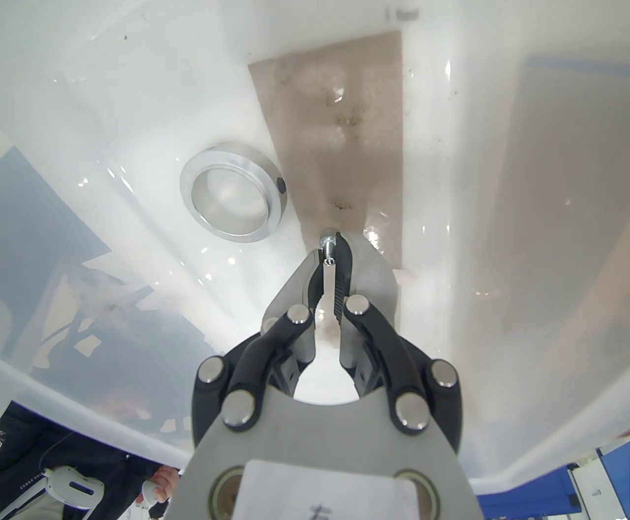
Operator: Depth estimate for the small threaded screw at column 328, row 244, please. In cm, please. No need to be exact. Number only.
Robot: 13
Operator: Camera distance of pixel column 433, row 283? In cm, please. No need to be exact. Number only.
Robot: 17
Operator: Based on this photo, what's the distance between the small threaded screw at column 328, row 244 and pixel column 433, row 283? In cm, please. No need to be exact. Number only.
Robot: 9
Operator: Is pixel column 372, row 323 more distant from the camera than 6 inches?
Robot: No
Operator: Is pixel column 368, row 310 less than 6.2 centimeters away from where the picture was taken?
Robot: No
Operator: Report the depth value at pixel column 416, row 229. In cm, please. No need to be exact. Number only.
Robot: 14
